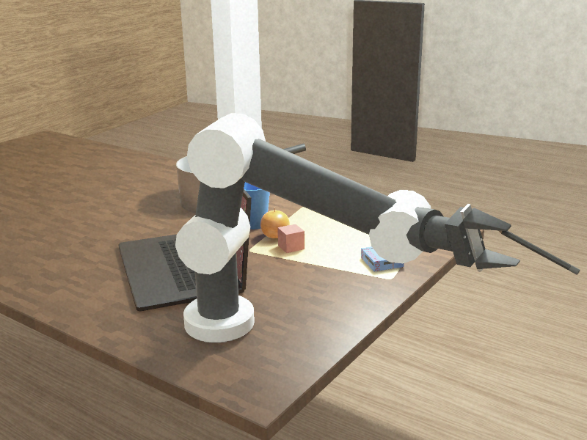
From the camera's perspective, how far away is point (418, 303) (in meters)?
2.65

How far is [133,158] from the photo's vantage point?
2312mm

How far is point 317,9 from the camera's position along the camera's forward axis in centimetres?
507.3

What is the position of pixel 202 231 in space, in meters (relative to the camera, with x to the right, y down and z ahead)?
(-0.158, 0.020, 1.187)

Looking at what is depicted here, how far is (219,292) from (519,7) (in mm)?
3875

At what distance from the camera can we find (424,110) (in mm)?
4972

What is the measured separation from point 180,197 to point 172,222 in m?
0.12

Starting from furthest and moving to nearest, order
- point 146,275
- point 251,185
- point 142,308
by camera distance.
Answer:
point 251,185 → point 146,275 → point 142,308

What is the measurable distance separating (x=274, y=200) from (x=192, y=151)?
2.657 ft

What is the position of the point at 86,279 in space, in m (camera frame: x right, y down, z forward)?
(-0.456, 0.130, 1.506)

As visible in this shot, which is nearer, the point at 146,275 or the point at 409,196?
the point at 409,196

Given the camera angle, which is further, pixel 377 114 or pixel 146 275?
pixel 377 114

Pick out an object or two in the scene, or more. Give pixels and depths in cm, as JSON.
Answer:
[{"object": "pencil", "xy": [541, 251], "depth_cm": 106.1}]

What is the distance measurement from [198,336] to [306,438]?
0.83 metres

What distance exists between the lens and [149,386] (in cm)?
218.5

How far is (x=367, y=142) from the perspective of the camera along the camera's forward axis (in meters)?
4.42

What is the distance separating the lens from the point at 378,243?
4.035 ft

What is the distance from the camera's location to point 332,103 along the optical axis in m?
5.28
